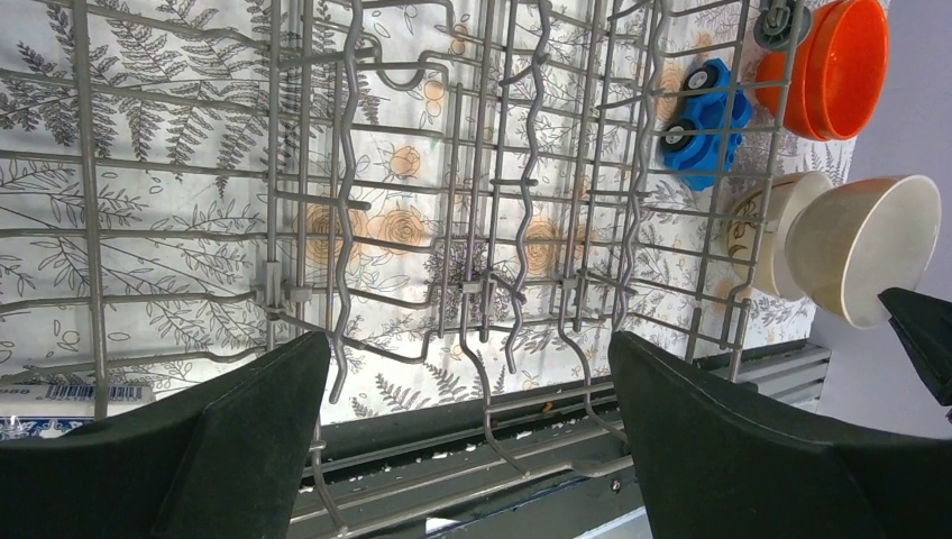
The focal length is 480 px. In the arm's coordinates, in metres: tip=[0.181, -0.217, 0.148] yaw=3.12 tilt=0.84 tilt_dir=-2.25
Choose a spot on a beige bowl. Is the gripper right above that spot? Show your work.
Beige bowl: pixel (798, 188)
Where the gripper would land: (335, 261)
Offset right in the picture ≈ 0.369 m
Offset up in the picture ≈ 0.029 m
Picture right, in the arm's axes = (cos(yaw), sin(yaw)) = (cos(3.12), sin(3.12)) = (-1.000, 0.022)
Picture up, in the arm's axes = (-sin(yaw), cos(yaw)) = (-0.022, -1.000)
Move = offset right * picture right + offset up * picture up = 0.369 * (-1.000, 0.022) + 0.029 * (-0.022, -1.000) = (-0.370, -0.021) m
Target = tip + move = (0.181, -0.217) + (-0.370, -0.021) = (-0.189, -0.238) m
Length of the move = sqrt((-0.370)^2 + (-0.021)^2) = 0.371 m
Lined up (within 0.02 m)? 0.371 >= 0.02, so no
